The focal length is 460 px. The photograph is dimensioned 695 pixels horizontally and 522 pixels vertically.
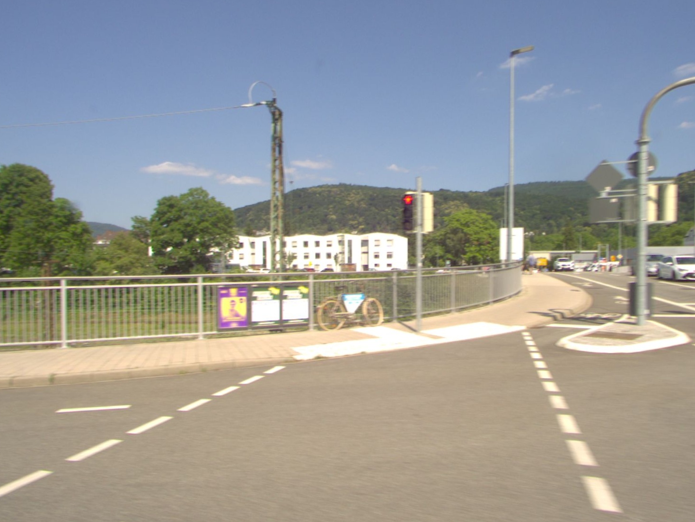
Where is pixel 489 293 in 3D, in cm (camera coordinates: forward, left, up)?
(1526, -472, -105)

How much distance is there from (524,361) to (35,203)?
94078 mm

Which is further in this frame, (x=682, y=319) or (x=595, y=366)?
(x=682, y=319)

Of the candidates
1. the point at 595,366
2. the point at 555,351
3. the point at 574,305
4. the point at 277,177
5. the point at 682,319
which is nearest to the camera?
the point at 595,366

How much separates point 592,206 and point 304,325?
7268 mm

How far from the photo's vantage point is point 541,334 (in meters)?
10.3

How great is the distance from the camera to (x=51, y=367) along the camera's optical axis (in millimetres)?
7159

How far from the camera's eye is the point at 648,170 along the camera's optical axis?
33.5 feet

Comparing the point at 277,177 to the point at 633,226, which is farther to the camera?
the point at 277,177

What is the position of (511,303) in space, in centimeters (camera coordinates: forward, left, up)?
(1578, -566, -142)

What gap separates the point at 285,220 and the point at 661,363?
15.2 m

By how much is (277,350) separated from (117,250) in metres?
81.6

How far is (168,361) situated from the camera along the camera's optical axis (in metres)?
7.54

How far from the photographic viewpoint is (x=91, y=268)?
8014 centimetres

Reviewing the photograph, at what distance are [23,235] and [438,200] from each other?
293 ft

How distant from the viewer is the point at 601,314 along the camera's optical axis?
13.7 metres

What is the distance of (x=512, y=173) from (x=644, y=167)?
7.80m

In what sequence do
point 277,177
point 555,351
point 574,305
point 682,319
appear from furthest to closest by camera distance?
point 277,177
point 574,305
point 682,319
point 555,351

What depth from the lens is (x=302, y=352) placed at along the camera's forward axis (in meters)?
8.46

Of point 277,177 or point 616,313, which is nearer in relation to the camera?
point 616,313

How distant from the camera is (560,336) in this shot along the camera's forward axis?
9831 millimetres

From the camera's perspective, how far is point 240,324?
10015 millimetres

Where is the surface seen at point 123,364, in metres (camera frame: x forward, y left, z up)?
(7.36, 3.51, -1.57)
